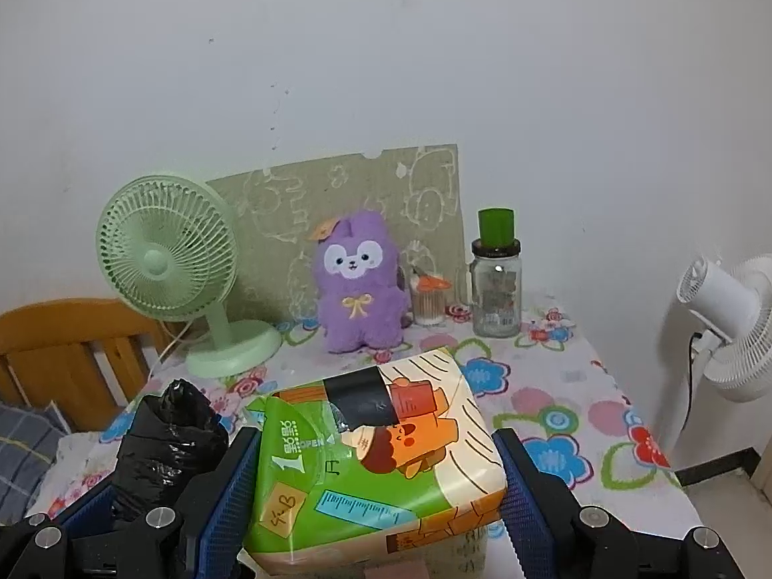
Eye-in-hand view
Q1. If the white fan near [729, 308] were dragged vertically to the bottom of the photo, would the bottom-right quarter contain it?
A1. yes

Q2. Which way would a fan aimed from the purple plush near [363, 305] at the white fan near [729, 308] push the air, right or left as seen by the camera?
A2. right

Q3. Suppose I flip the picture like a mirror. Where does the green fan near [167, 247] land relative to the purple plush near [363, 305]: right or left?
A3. right

